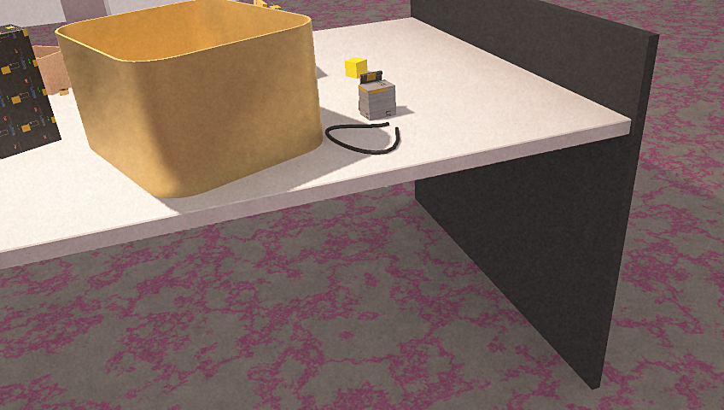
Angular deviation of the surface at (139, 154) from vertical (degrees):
0
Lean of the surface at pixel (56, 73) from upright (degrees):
0
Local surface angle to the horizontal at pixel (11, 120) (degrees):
90
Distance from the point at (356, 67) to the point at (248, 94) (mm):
476
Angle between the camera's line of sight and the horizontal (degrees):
29
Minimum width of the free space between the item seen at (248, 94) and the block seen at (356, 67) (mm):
242
